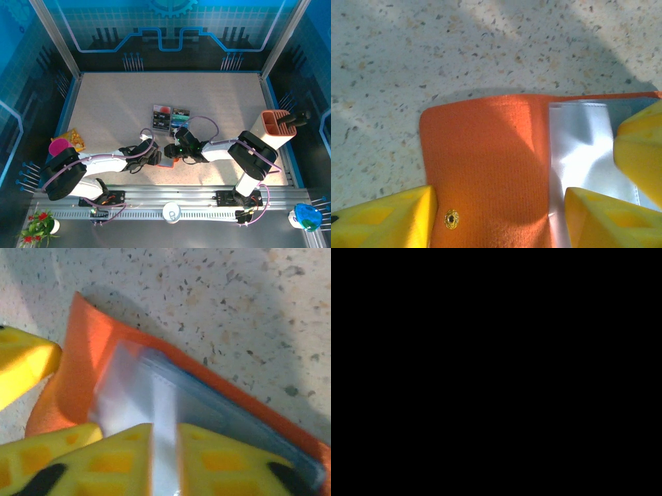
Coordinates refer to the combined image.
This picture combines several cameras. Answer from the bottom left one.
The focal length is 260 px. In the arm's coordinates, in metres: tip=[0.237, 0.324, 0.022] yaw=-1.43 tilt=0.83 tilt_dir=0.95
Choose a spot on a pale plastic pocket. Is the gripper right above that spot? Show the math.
Pale plastic pocket: pixel (123, 381)
Going straight down, the gripper lands at: (177, 432)
Error right in the picture ≈ -0.029 m
Error up in the picture ≈ 0.018 m
Picture right, in the arm's axes = (cos(yaw), sin(yaw)) = (cos(-1.43), sin(-1.43)) = (0.140, -0.990)
Picture up, in the arm's axes = (-sin(yaw), cos(yaw)) = (0.990, 0.140)
Move = error right · picture right + error up · picture up = -0.029 · (0.140, -0.990) + 0.018 · (0.990, 0.140) = (0.014, 0.031) m
New position = tip + move = (0.237, 0.324) + (0.014, 0.031) = (0.251, 0.355) m
Length of the move = √(0.014² + 0.031²) = 0.034 m
Lined up (within 0.02 m)? 0.034 ≥ 0.02, so no
